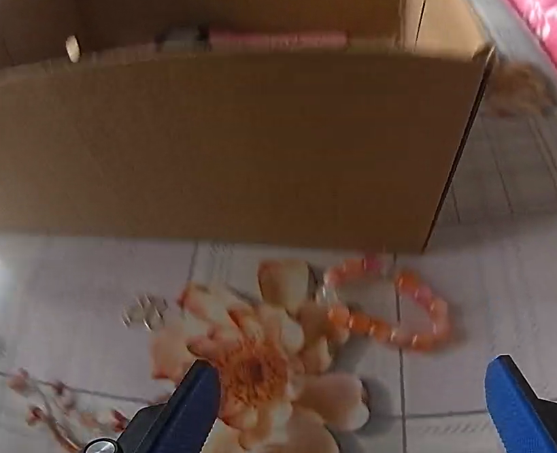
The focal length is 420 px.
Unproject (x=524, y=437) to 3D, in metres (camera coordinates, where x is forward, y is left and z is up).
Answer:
(0.071, -0.052, -0.046)

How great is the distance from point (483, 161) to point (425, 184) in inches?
3.72

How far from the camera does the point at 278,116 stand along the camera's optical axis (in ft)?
0.441

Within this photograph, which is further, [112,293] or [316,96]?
[112,293]

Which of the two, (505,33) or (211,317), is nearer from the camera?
(211,317)

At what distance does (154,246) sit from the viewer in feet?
0.705

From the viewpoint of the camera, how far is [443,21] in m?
0.149

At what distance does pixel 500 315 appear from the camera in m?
0.164

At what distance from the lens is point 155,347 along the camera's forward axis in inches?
7.15

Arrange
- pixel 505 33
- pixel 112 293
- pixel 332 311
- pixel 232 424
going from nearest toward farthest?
pixel 232 424
pixel 332 311
pixel 112 293
pixel 505 33

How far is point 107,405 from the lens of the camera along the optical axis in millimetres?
166

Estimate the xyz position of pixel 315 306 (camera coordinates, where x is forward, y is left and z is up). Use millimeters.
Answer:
(186, -16, -36)

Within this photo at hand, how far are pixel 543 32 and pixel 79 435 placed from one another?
19.27 inches

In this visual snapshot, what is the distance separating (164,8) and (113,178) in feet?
0.730

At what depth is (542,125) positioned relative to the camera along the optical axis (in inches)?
8.86

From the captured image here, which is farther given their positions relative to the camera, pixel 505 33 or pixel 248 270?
pixel 505 33

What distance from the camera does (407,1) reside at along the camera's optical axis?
27.4 cm

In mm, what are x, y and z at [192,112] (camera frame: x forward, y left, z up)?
(138, 30, 39)

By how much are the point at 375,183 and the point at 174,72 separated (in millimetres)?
84

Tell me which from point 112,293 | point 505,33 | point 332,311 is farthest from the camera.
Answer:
point 505,33

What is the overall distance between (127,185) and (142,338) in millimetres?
70

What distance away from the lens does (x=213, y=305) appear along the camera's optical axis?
192 millimetres

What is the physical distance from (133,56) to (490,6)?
0.379m
